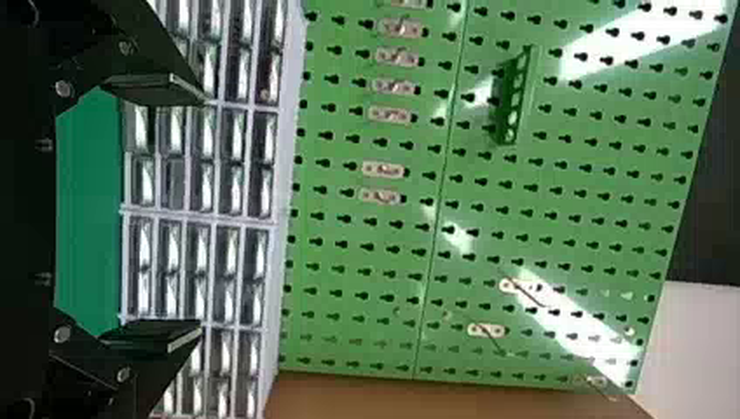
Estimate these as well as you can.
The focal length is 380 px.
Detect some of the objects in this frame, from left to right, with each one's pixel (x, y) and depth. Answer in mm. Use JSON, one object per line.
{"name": "white drawer organizer", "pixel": [205, 210], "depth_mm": 603}
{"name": "green pegboard", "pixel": [489, 191], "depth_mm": 800}
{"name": "metal pegboard hook", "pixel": [597, 383], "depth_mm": 899}

